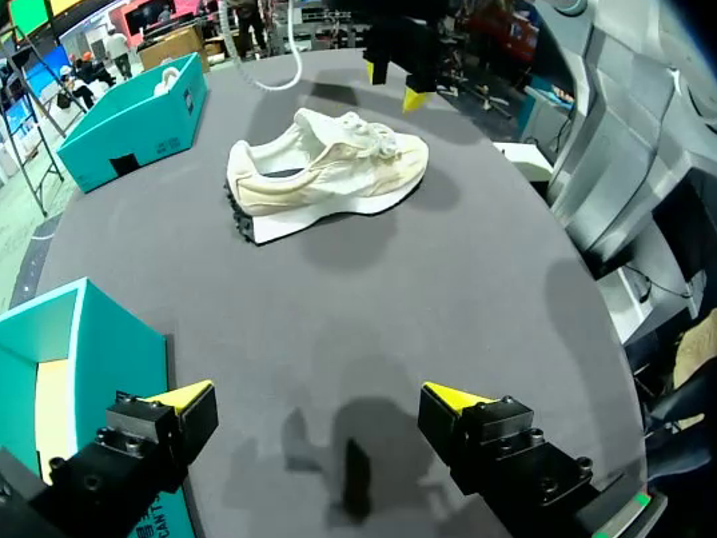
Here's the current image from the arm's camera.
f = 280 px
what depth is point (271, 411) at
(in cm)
Depth: 23.7 cm.
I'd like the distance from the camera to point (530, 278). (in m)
0.337 m from the camera.
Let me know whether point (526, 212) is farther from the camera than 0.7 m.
no
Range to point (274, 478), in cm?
20.1 cm or so.
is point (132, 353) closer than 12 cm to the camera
no
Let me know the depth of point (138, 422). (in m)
The camera is 0.049 m from point (138, 422).
